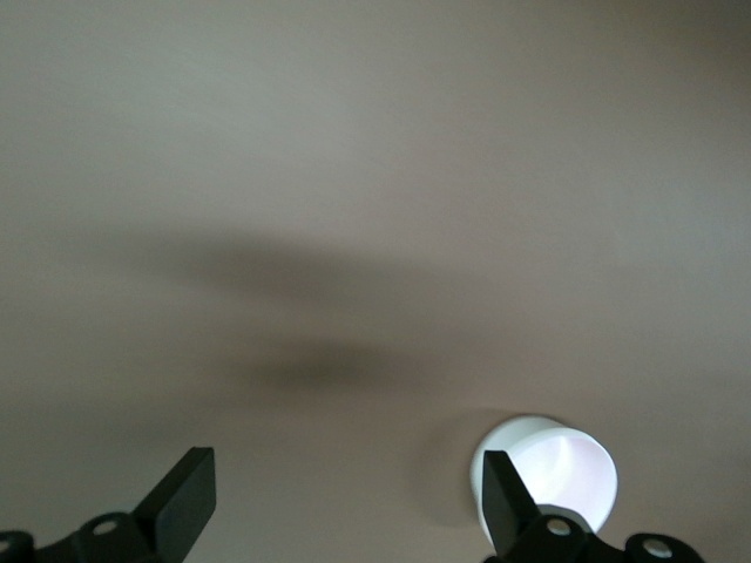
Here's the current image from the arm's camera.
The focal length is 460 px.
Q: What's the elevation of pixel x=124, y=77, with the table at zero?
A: Roughly 0 mm
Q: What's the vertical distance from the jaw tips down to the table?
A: Roughly 186 mm
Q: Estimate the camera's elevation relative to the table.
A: Roughly 330 mm
